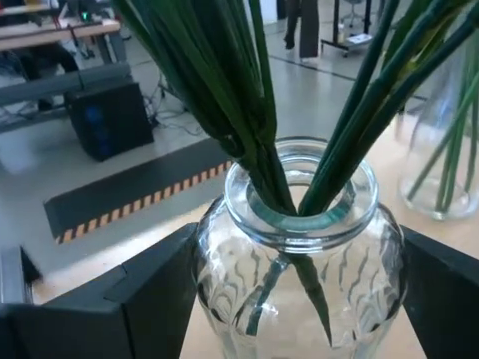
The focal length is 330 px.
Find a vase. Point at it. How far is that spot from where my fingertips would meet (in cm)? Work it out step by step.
Where the fingertips would meet: pixel (295, 238), depth ≈ 11.0 cm
Vase: pixel (266, 322), depth ≈ 7.7 cm
Ahead = object depth - fingertip depth = 7.7 - 11.0 = -3.3 cm
Right of the fingertips ≈ -1.0 cm
Down from the fingertips ≈ 1.4 cm
Distance = √(ahead² + right² + down²) = √((-3.3)² + (-1.0)² + 1.4²) = 3.7 cm
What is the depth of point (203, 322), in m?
0.179
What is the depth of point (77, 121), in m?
2.100
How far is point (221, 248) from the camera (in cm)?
8.1
